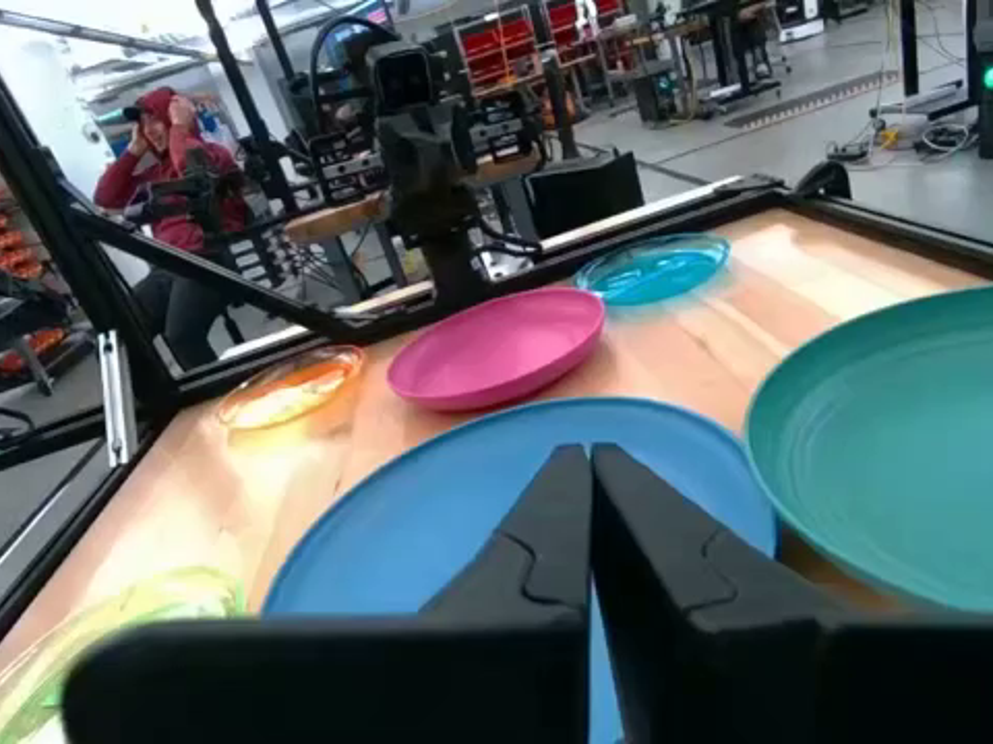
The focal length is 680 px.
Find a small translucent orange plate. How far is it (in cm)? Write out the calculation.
Location: (298, 383)
Edges: (221, 419), (363, 358)
Apparent span = √((363 - 221)² + (419 - 358)²) = 155 px
Physical span ≈ 15.3 cm
Distance = focal length × physical span / apparent span = 680 × 15.3 / 155 = 67.1 cm
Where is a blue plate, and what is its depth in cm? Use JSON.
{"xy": [404, 530], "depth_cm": 37.1}
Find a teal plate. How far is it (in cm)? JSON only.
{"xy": [965, 424], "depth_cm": 33.7}
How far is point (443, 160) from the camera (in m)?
0.496
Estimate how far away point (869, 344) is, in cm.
38.3
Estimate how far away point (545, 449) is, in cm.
40.1
